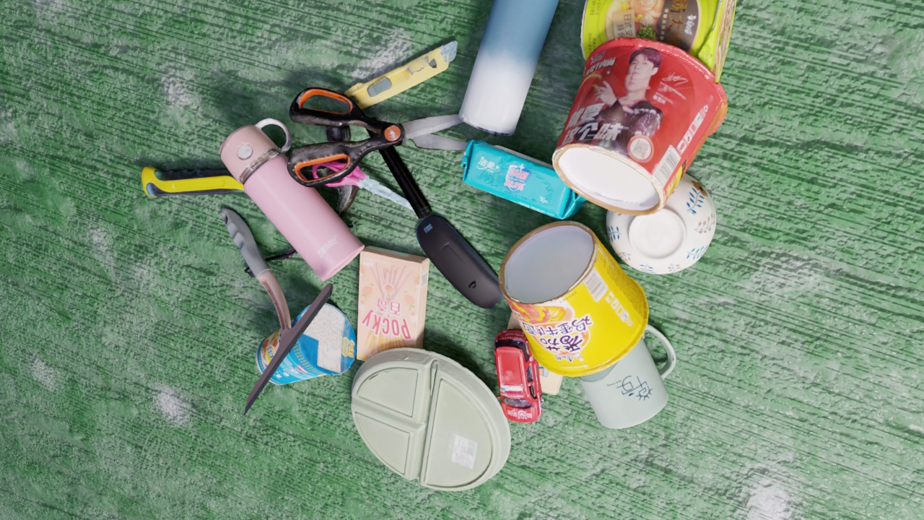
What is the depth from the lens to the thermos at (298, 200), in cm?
78.7
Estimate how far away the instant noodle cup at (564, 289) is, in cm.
68.7
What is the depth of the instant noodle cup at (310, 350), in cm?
88.3
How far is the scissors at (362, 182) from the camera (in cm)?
78.7
